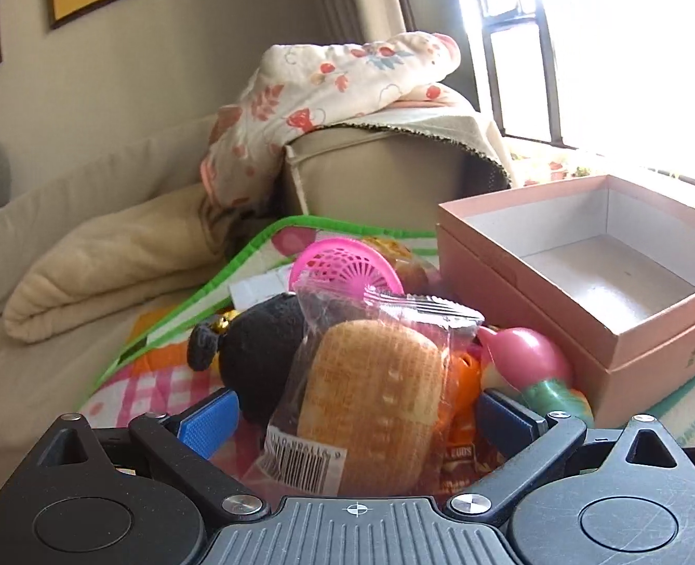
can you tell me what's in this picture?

an open gripper faces a pile of items on a colorful quilted cloth, including a packaged bread-like item, a dark plush-looking thing and a pink plastic piece with holes, with an open pink box to the right and folded blankets behind.

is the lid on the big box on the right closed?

no, the box is open

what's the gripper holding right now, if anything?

nothing, its jaws look open

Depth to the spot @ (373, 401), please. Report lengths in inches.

5.3

